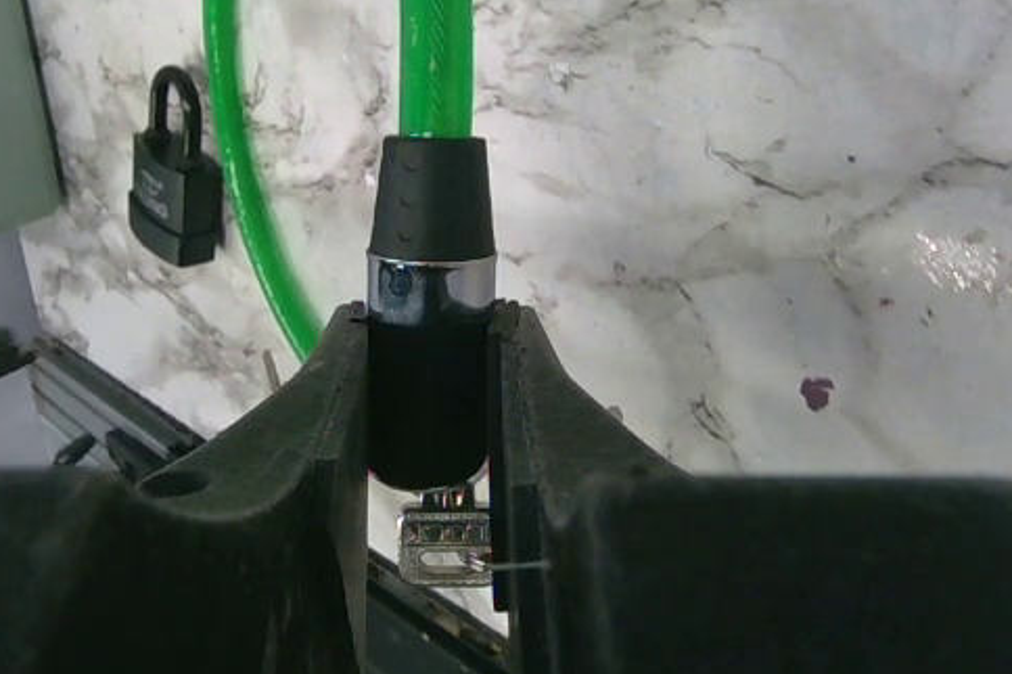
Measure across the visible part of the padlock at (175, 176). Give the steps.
True size ≈ 9.1 cm
Endpoints: (175, 68), (175, 264)
Apparent size = 264 - 68 = 196 px
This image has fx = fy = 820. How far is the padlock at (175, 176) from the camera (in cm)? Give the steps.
Distance from the camera = focal length * true size / apparent size = 820 * 9.1 / 196 = 38.1 cm
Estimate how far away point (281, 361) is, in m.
0.389
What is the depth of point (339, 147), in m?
0.312
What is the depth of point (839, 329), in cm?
18.9
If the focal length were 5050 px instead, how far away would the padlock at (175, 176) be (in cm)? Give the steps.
Distance from the camera = focal length * true size / apparent size = 5050 * 9.1 / 196 = 234.5 cm
